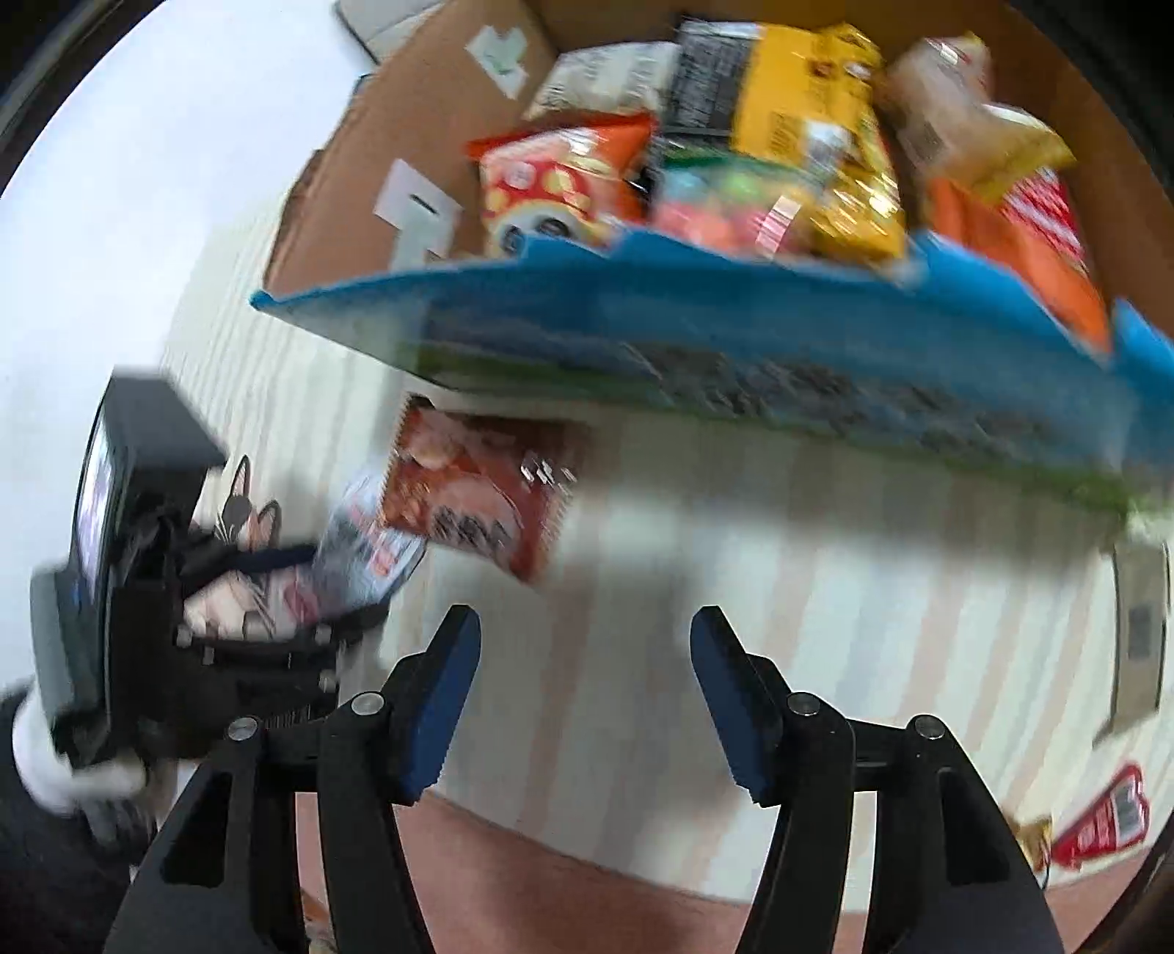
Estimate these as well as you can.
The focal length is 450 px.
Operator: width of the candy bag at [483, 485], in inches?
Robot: Around 2.1 in across.
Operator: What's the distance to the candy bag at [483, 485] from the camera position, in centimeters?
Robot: Around 17.2 cm.
